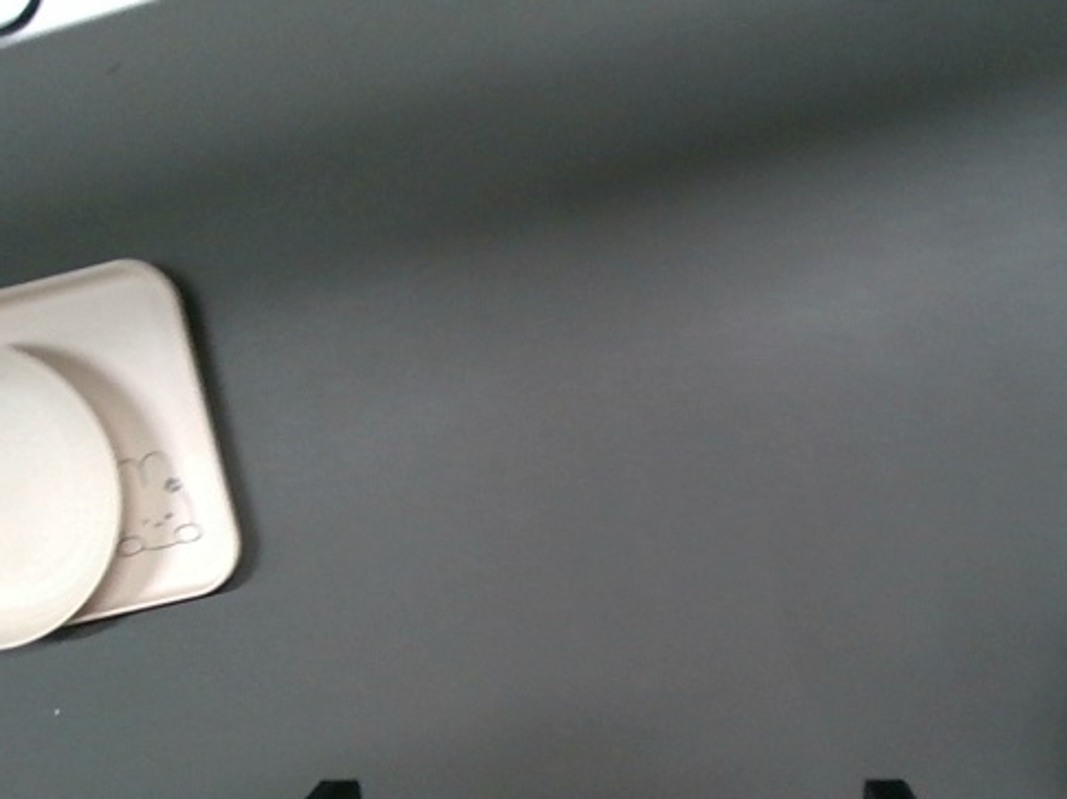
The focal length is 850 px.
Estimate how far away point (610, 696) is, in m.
0.565
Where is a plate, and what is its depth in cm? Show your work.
Position in the image: (27, 456)
Endpoints: (31, 357), (31, 639)
Size in pixels = 639 - 357 = 282 px
Real size ~ 19.0 cm
Distance = focal length * real size / size in pixels = 850 * 19.0 / 282 = 57.3 cm
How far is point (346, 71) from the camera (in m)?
0.541
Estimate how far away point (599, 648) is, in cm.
56.3
